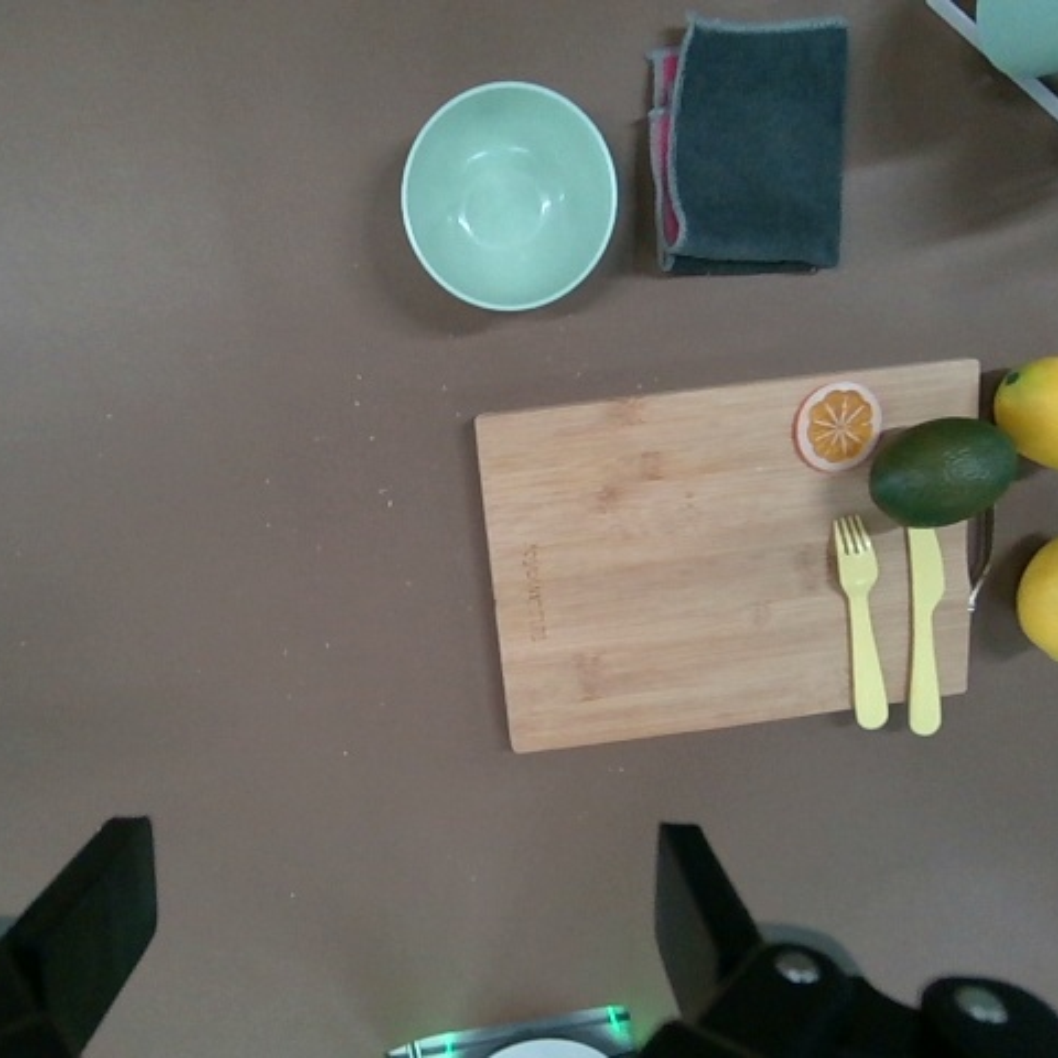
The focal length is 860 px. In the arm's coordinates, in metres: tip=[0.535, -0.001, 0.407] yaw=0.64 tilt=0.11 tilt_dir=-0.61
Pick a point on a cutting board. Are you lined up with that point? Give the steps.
Cutting board: pixel (664, 567)
Going straight down, the gripper lands at: (425, 485)
Offset right in the picture ≈ 0.160 m
Offset up in the picture ≈ -0.055 m
Picture right, in the arm's axes = (cos(yaw), sin(yaw)) = (cos(0.64), sin(0.64)) = (0.802, 0.597)
Picture up, in the arm's axes = (-sin(yaw), cos(yaw)) = (-0.597, 0.802)
Move = offset right × picture right + offset up × picture up = 0.160 × (0.802, 0.597) + (-0.055) × (-0.597, 0.802) = (0.161, 0.051) m
Goal = tip + move = (0.535, -0.001) + (0.161, 0.051) = (0.696, 0.050) m
Distance to move = √(0.161² + 0.051²) = 0.169 m
Lined up (within 0.02 m)? 0.169 ≥ 0.02, so no
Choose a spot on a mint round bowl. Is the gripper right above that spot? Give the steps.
Mint round bowl: pixel (512, 177)
Going straight down, the gripper lands at: (425, 485)
Offset right in the picture ≈ 0.055 m
Offset up in the picture ≈ 0.187 m
Picture right, in the arm's axes = (cos(yaw), sin(yaw)) = (cos(0.64), sin(0.64)) = (0.802, 0.597)
Picture up, in the arm's axes = (-sin(yaw), cos(yaw)) = (-0.597, 0.802)
Move = offset right × picture right + offset up × picture up = 0.055 × (0.802, 0.597) + 0.187 × (-0.597, 0.802) = (-0.068, 0.183) m
Goal = tip + move = (0.535, -0.001) + (-0.068, 0.183) = (0.467, 0.182) m
Distance to move = √((-0.068)² + 0.183²) = 0.195 m
Lined up (within 0.02 m)? 0.195 ≥ 0.02, so no
